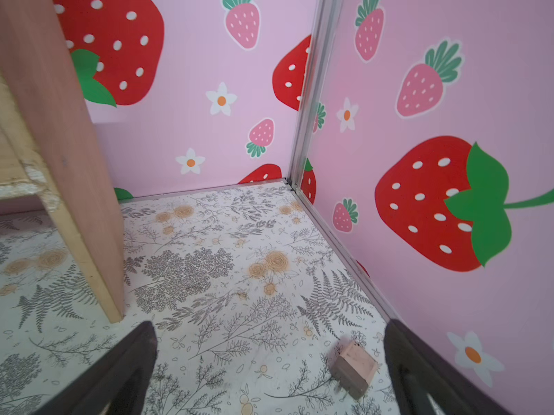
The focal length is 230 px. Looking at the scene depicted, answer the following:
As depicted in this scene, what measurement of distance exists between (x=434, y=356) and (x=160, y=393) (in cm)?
30.2

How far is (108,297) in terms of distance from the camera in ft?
0.909

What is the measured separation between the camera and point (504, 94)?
24.8 cm

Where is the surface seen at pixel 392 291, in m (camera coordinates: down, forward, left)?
(0.140, 0.426, -0.206)

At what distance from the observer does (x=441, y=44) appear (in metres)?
0.293

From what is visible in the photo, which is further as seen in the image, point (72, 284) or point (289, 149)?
point (289, 149)

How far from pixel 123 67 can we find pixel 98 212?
254 mm

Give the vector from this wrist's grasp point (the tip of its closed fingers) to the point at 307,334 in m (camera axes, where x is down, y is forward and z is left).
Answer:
(0.121, 0.241, -0.047)

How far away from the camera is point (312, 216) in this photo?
1.830 ft

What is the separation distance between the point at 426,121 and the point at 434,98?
0.028m

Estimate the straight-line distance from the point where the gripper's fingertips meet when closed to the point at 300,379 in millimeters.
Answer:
252

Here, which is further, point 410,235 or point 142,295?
point 410,235

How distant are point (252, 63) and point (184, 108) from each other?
164 millimetres

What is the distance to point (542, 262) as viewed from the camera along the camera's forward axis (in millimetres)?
244

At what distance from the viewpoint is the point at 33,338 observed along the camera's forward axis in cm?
28.1

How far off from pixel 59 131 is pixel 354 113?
43.5cm

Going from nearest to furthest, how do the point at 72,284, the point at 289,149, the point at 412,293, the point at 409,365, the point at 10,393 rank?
the point at 409,365 < the point at 10,393 < the point at 72,284 < the point at 412,293 < the point at 289,149

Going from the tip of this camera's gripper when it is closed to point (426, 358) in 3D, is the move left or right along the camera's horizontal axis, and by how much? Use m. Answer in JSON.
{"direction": "right", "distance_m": 0.050}

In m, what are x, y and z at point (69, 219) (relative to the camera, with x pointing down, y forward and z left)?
(0.010, 0.202, 0.185)

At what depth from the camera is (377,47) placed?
378 millimetres

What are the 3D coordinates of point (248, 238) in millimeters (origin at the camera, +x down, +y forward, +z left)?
(57, 457, 56)

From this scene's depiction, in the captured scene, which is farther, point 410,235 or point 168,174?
point 168,174

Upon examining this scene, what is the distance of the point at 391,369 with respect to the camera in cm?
9.2

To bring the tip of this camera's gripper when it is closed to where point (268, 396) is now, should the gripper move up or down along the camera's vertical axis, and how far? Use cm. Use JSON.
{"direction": "down", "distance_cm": 15.9}

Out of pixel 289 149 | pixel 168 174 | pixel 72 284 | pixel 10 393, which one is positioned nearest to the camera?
pixel 10 393

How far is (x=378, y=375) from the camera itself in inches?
12.25

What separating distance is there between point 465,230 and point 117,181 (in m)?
0.613
